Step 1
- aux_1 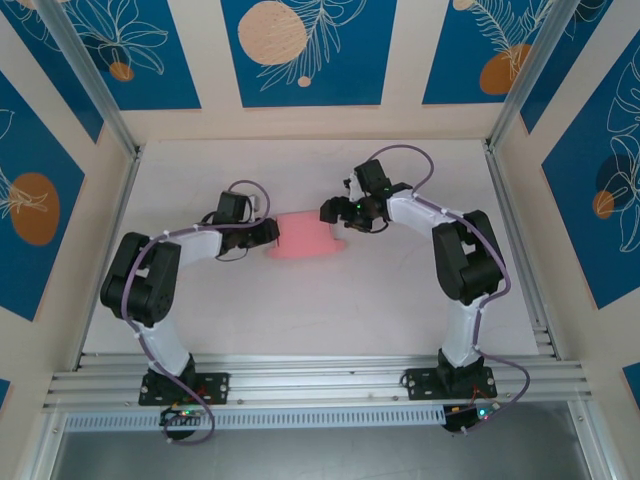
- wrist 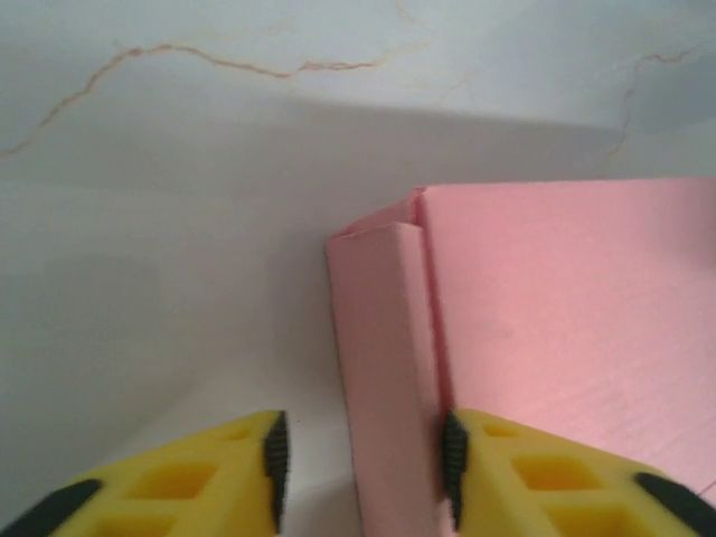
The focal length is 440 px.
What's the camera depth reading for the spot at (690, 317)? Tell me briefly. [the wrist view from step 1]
Approximately 14.3 centimeters.
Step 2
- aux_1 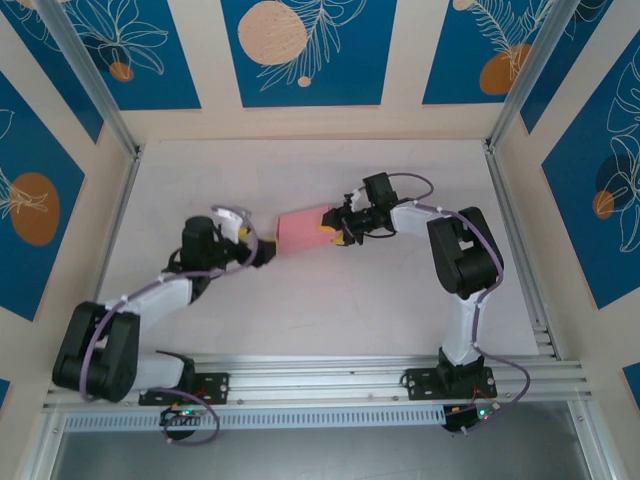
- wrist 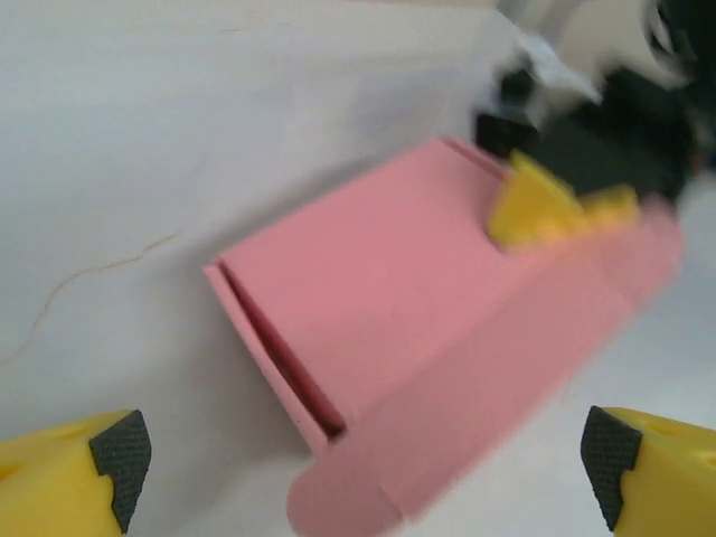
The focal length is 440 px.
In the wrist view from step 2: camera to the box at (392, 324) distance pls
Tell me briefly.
Looks like 18.9 centimeters.
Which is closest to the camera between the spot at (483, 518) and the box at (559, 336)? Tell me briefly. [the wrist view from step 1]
The spot at (483, 518), by the look of it.
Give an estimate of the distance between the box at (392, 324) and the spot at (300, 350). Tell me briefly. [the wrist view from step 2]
The distance is about 4.0 centimeters.
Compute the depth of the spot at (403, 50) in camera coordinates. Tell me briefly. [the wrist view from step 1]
Roughly 14.4 centimeters.
